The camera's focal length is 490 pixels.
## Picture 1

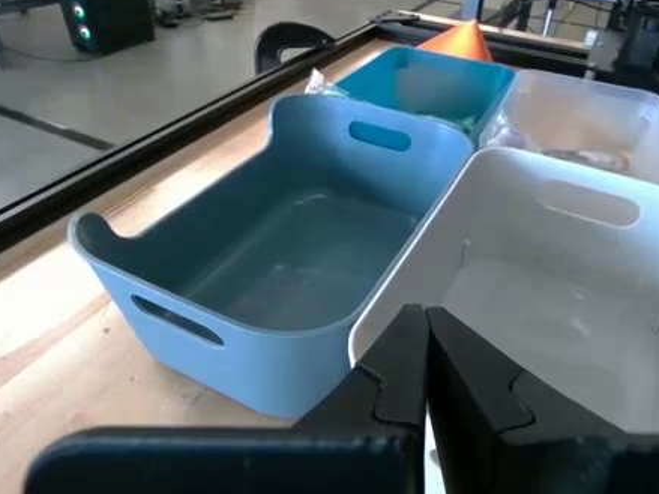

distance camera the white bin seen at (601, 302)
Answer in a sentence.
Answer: Along the camera's viewing axis, the white bin seen at (601, 302) is 28.8 centimeters out.
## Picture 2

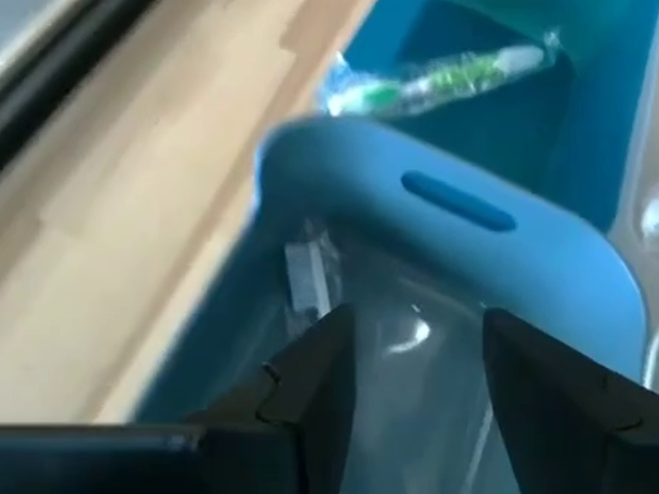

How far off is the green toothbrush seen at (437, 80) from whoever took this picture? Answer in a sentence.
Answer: The green toothbrush seen at (437, 80) appears at a camera distance of 22.1 centimeters.
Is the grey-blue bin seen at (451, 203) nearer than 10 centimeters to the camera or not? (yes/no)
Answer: no
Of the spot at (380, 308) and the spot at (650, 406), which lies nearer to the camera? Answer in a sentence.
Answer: Of the spot at (380, 308) and the spot at (650, 406), the shallower in depth is the spot at (650, 406).
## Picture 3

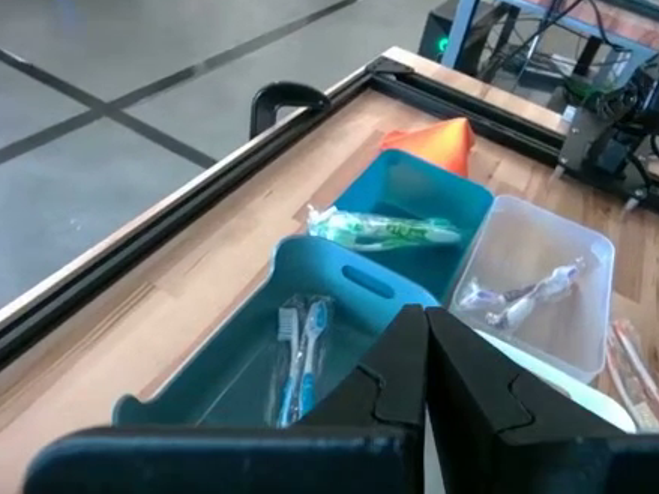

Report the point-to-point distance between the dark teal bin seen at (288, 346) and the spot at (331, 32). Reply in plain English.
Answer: Straight-line distance, the dark teal bin seen at (288, 346) to the spot at (331, 32): 298.8 centimeters.
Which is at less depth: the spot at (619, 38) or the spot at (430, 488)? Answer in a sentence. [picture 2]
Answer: In the depth comparison of the spot at (619, 38) and the spot at (430, 488), the closer one is the spot at (430, 488).
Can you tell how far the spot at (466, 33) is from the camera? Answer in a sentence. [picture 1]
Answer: Seen from the camera, the spot at (466, 33) lies at a depth of 52.1 centimeters.
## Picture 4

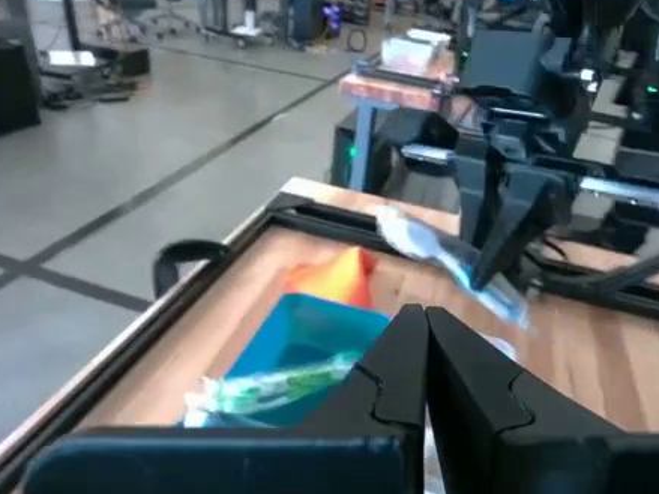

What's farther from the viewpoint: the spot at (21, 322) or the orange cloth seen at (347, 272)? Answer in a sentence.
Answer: As for the spot at (21, 322) and the orange cloth seen at (347, 272), the farther away is the spot at (21, 322).
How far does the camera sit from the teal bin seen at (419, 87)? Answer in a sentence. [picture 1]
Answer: The image puts the teal bin seen at (419, 87) at a depth of 49.2 centimeters.
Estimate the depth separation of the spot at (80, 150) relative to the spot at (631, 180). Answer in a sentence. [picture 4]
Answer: With the spot at (631, 180) set to zero depth, the spot at (80, 150) sits at 281.2 centimeters.
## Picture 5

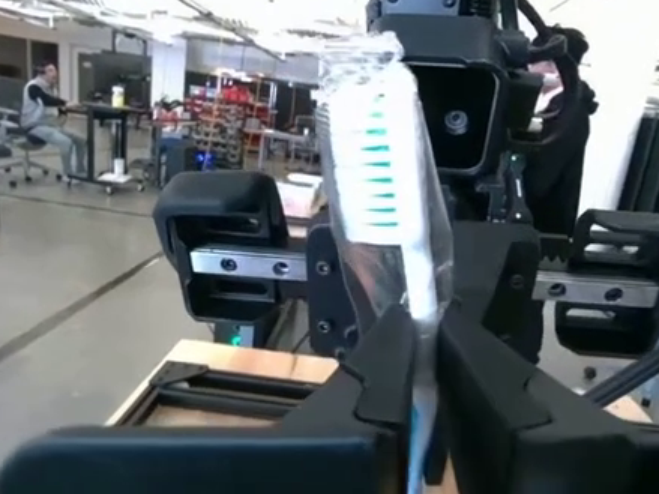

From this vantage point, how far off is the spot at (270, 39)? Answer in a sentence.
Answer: The distance between the lens and the spot at (270, 39) is 520.8 centimeters.
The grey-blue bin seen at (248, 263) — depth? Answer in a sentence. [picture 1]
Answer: The depth at the grey-blue bin seen at (248, 263) is 32.2 centimeters.
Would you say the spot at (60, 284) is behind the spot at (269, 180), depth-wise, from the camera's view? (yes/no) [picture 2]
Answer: yes
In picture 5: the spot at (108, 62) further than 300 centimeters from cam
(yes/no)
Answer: yes
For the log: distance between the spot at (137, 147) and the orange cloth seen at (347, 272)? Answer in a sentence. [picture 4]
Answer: Measured in 3D, the distance from the spot at (137, 147) to the orange cloth seen at (347, 272) is 291.8 centimeters.
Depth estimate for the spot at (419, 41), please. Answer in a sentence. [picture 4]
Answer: Along the camera's viewing axis, the spot at (419, 41) is 207.2 centimeters out.
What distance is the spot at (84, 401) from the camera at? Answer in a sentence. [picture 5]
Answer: The range from the camera to the spot at (84, 401) is 205.5 centimeters.
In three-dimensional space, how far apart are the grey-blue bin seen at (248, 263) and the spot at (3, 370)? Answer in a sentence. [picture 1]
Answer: The direct distance between the grey-blue bin seen at (248, 263) and the spot at (3, 370) works out to 13.8 centimeters.
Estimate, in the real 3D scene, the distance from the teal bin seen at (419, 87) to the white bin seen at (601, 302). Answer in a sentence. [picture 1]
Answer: As the crow flies, the teal bin seen at (419, 87) to the white bin seen at (601, 302) is 29.5 centimeters.
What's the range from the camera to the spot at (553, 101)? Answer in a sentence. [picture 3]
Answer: Looking through the camera, the spot at (553, 101) is about 243.4 centimeters away.
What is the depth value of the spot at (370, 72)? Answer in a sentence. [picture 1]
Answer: As far as I can tell, the spot at (370, 72) is 45.0 centimeters from the camera.
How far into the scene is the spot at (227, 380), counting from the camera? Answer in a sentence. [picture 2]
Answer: The distance between the lens and the spot at (227, 380) is 20.3 centimeters.
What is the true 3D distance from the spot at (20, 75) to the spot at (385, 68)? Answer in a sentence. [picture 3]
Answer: As the crow flies, the spot at (20, 75) to the spot at (385, 68) is 202.8 centimeters.
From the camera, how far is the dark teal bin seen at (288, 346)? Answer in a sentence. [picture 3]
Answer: The dark teal bin seen at (288, 346) has a depth from the camera of 39.4 centimeters.
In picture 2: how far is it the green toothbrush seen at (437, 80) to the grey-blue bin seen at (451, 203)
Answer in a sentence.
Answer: Going straight from the green toothbrush seen at (437, 80) to the grey-blue bin seen at (451, 203) covers 7.2 centimeters.
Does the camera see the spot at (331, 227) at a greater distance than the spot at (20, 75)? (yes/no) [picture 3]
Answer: no
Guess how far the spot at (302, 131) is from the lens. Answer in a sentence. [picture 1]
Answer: The camera sees the spot at (302, 131) at a depth of 35.6 centimeters.
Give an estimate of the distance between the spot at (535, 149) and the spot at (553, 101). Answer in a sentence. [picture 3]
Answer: The distance from the spot at (535, 149) to the spot at (553, 101) is 206.2 centimeters.
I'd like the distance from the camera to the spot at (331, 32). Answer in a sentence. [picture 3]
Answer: The distance between the lens and the spot at (331, 32) is 302.8 centimeters.
